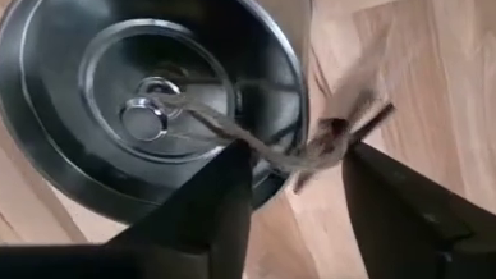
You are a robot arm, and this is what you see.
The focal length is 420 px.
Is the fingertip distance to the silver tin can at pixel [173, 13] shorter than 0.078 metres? Yes
